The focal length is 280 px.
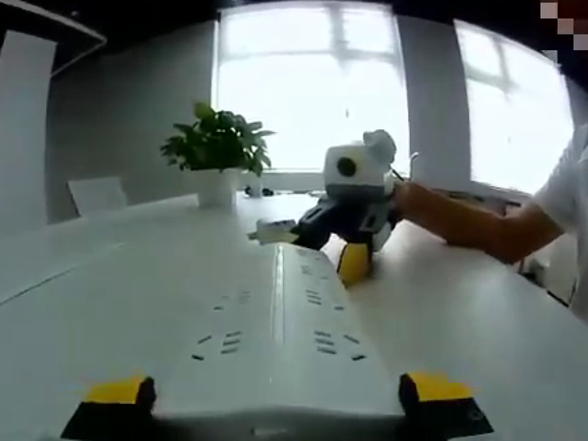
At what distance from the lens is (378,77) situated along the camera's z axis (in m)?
2.178

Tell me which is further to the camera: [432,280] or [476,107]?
[476,107]

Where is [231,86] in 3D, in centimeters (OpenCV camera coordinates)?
(-53.2, -122.9, 229.3)

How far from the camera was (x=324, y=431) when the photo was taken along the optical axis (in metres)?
0.067

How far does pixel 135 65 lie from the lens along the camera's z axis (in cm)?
215.3

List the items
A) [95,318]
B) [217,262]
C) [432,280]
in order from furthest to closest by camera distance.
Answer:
[217,262] → [432,280] → [95,318]

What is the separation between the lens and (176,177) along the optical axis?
234.8 centimetres

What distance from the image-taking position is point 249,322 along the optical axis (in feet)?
0.417

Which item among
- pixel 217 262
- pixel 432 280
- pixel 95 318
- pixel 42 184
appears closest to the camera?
pixel 95 318

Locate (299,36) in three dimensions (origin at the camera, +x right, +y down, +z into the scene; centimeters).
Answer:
(8.5, -168.3, 215.1)

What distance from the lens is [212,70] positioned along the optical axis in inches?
85.24

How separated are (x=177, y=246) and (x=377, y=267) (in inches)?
10.77

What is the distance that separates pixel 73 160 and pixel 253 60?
217.6 centimetres

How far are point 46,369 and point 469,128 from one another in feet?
9.378

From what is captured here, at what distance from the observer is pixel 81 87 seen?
218.2cm

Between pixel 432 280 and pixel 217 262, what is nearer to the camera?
pixel 432 280

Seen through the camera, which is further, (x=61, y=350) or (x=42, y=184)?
(x=42, y=184)

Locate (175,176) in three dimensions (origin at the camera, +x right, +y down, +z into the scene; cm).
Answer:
(-105.8, -41.8, 234.5)

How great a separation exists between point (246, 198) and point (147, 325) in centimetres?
102.9

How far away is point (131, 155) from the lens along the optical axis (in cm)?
231.6

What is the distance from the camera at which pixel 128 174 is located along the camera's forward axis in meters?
2.353

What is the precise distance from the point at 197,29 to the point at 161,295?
9.082ft

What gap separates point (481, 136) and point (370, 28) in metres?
1.408
